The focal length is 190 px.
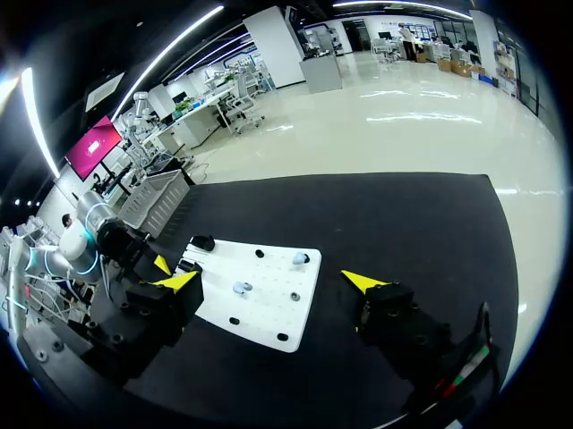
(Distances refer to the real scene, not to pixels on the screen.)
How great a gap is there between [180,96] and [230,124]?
3.266m

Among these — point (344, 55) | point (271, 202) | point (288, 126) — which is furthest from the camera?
point (344, 55)

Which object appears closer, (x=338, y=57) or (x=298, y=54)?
(x=298, y=54)

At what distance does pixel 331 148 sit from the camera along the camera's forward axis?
1.797 m

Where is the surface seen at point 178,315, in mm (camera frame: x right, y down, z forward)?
(-45, 50, 69)

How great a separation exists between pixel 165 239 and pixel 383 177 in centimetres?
56.6

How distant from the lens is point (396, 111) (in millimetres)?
1866

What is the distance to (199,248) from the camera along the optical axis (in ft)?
1.250

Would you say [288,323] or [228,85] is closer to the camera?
[288,323]

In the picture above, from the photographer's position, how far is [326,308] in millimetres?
221

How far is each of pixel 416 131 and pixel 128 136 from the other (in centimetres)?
376.0

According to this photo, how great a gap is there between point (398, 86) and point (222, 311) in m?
4.018

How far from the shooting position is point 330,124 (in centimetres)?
214.8

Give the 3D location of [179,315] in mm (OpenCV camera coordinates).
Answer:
(-45, 50, 70)

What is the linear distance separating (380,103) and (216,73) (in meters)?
3.661

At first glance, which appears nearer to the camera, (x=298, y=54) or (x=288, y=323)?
(x=288, y=323)

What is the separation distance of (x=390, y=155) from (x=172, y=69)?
6.182 m

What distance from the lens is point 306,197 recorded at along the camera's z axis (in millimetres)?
372

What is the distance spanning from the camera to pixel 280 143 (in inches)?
88.76

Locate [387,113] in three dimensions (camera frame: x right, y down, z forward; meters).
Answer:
(1.413, -1.212, 1.886)

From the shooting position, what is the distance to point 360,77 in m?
3.261

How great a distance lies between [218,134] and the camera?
360.1 cm

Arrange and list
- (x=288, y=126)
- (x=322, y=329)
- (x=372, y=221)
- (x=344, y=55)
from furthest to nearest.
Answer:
(x=344, y=55) → (x=288, y=126) → (x=372, y=221) → (x=322, y=329)
